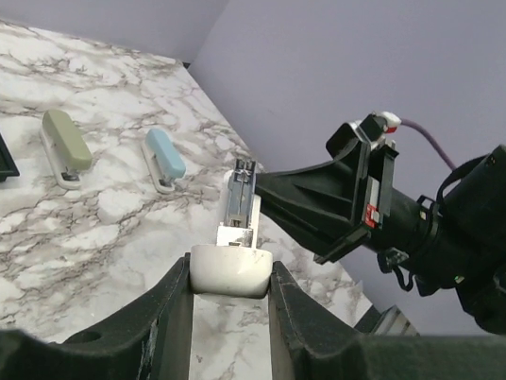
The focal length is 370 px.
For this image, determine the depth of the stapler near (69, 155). 16.5in
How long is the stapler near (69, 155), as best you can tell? 4.0in
